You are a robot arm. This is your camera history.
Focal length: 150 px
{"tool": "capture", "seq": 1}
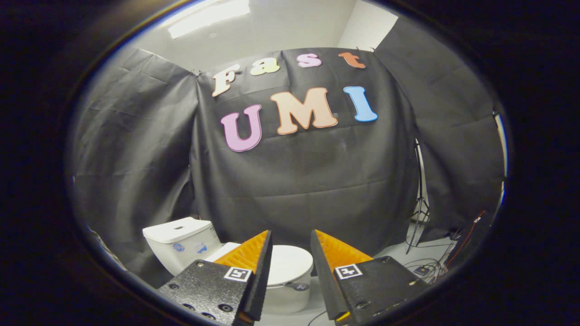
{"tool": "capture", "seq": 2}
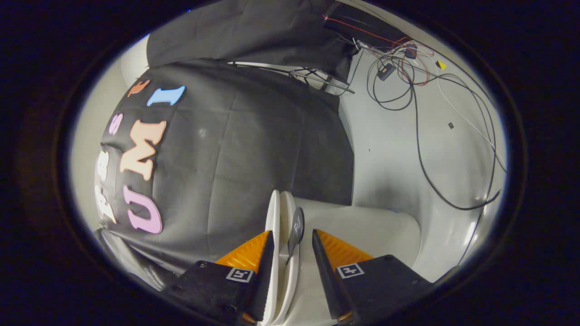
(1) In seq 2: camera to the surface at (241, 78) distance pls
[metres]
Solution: 0.623 m
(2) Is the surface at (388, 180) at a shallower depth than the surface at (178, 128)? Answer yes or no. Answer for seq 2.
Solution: yes
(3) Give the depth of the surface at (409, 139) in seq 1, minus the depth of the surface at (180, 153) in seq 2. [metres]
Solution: 0.237 m
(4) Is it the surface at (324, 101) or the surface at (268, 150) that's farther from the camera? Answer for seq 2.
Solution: the surface at (324, 101)
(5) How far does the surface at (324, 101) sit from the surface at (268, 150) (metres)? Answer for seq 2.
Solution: 0.446 m
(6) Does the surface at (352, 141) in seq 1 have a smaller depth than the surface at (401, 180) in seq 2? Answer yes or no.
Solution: no
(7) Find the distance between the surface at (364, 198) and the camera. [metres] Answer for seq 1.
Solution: 0.710 m
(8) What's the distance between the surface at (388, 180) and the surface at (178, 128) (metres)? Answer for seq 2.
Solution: 0.932 m
